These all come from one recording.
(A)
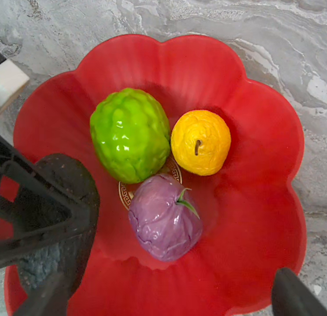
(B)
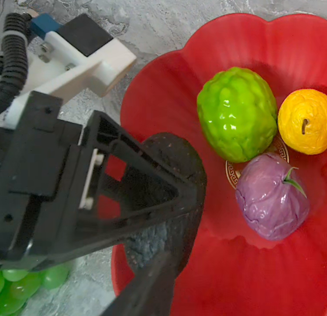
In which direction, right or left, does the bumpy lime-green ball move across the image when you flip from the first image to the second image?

right

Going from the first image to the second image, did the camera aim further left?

yes

